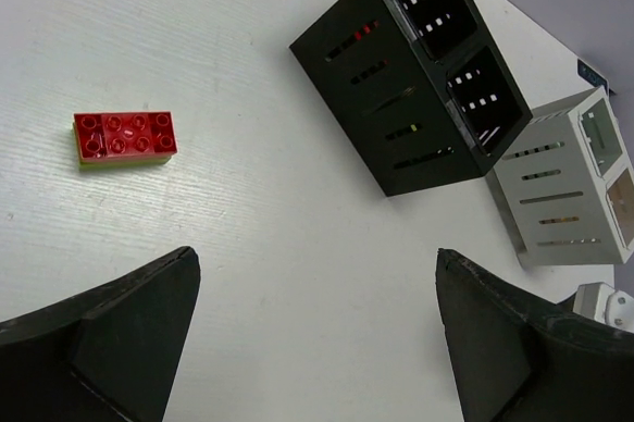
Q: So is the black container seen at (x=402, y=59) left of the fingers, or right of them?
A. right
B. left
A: A
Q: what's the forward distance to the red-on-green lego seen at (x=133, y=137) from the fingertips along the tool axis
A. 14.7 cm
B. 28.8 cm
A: A
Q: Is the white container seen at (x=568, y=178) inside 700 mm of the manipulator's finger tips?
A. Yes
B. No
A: A
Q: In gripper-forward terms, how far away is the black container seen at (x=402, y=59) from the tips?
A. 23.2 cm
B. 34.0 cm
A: A
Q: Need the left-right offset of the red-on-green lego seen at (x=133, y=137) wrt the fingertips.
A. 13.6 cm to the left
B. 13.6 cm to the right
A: A
